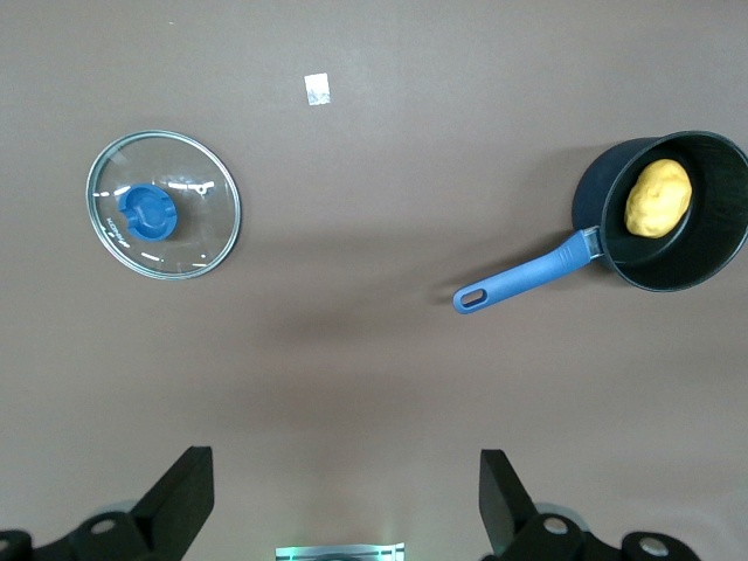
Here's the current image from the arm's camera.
> If the end effector should aim straight at the lid, what in-plane move is needed? Give it in centimetres.
left 21.6cm, up 12.6cm
> How much more must the gripper move forward for its fingers to be level with the lid? Give it in centimetres.
roughly 31.9cm
